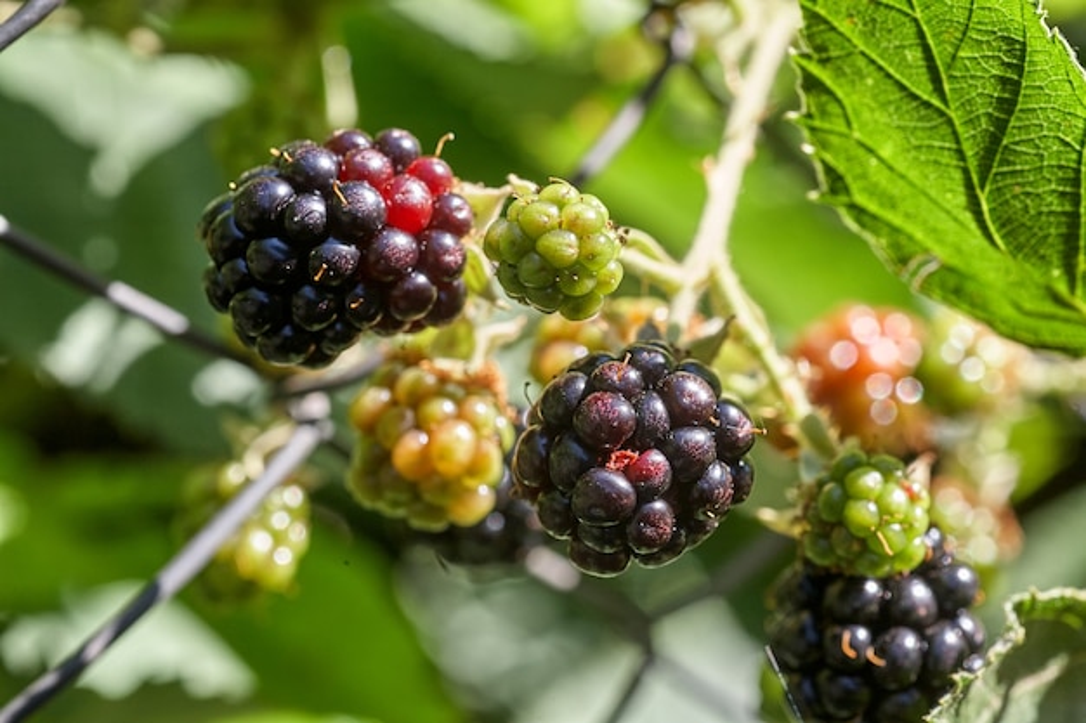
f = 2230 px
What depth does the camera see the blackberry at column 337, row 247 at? 16.8 centimeters.
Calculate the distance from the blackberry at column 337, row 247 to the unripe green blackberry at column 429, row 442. 2.3 centimeters.
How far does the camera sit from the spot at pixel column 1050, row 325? 19.6 centimeters.
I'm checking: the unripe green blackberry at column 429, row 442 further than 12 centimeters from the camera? Yes.
